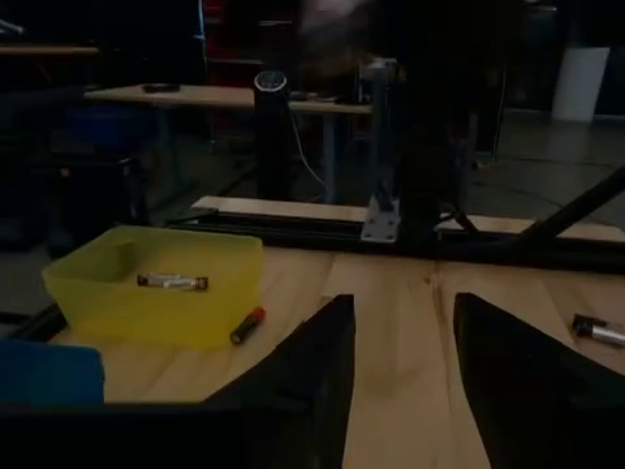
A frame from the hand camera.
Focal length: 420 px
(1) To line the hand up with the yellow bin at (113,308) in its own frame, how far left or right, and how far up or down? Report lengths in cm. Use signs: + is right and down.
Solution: (-25.4, 14.4)
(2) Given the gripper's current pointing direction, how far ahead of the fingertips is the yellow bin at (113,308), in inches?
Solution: 10.1
